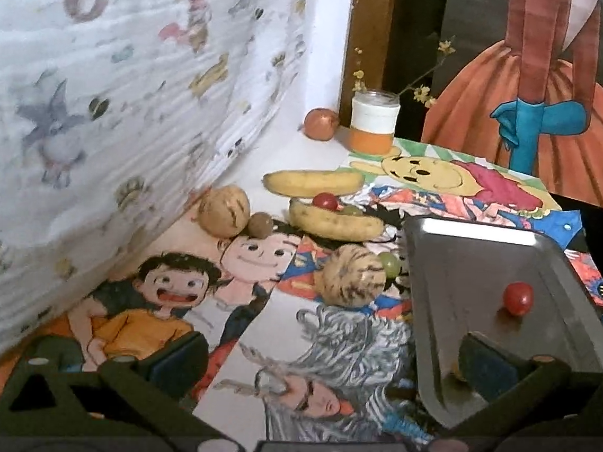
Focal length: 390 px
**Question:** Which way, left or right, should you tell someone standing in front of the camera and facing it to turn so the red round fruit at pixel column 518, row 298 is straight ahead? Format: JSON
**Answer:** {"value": "left"}

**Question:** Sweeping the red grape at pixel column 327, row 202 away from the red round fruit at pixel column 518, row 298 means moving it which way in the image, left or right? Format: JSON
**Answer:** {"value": "left"}

